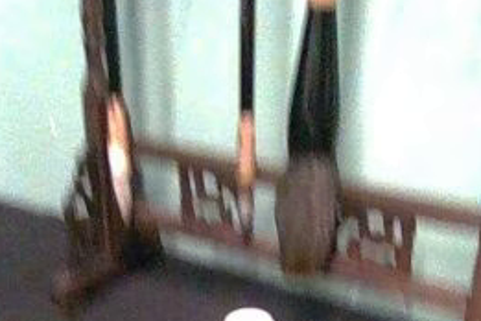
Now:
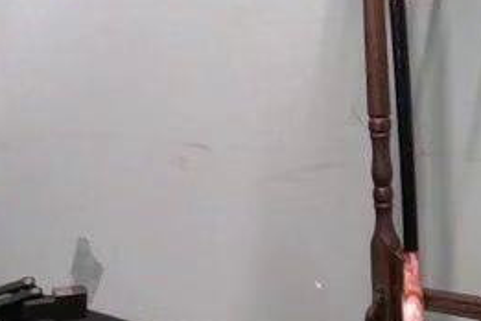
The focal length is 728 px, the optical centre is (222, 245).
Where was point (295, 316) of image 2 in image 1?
[33, 155]
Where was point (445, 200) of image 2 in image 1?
[164, 47]
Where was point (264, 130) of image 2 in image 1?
out of view
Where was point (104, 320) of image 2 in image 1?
out of view
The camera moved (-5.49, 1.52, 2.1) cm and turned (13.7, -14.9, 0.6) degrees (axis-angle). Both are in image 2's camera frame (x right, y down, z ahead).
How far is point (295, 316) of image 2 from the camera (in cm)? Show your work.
Same point in image 1: (33, 155)
Lens distortion: small
With the camera's turn undone = (33, 155) rotated by (-13.7, 14.9, -0.6) degrees = (227, 332)
Shift in x = 227 - 295 = -68 px
Pixels from centre = 227 - 222 = 5 px
Depth = (focal length * move right - pixels from centre * move ahead) / shift = (728 * (-5.49) - 5 * 2.1) / (-68) = (-3996.72 - 10.5) / (-68) = -4007.22 / (-68) = 58.9 cm
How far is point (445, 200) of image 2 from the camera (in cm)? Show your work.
Same point in image 1: (164, 47)
Lens distortion: small
With the camera's turn undone = (164, 47) rotated by (-13.7, 14.9, -0.6) degrees = (353, 225)
Shift in x = 353 - 445 = -92 px
Pixels from centre = 353 - 222 = 131 px
Depth = (focal length * move right - pixels from centre * move ahead) / shift = (728 * (-5.49) - 131 * 2.1) / (-92) = (-3996.72 - 275.1) / (-92) = -4271.82 / (-92) = 46.4 cm
